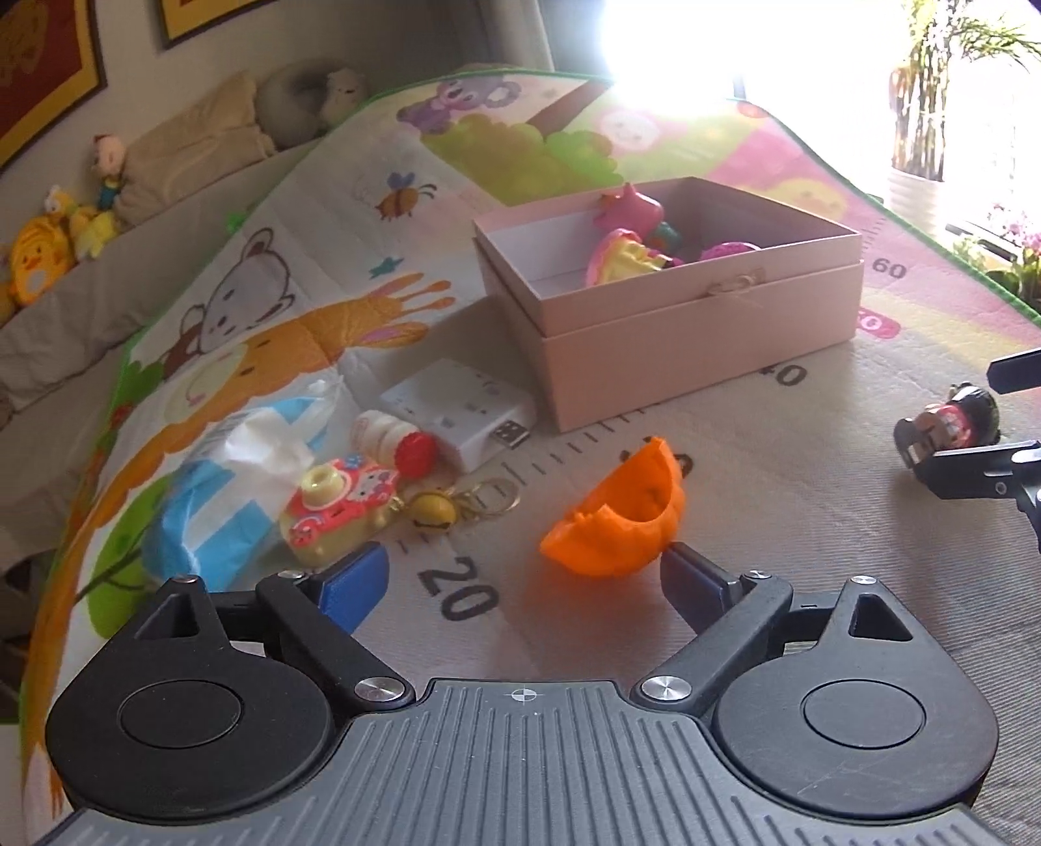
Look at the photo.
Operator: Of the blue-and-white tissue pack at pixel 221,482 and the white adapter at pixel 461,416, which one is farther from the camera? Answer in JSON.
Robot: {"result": "white adapter"}
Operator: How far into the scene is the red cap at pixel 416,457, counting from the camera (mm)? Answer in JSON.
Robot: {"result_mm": 216}
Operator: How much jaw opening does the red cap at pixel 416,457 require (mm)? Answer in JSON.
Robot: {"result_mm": 19}
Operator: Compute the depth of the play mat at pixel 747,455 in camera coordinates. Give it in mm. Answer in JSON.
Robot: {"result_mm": 198}
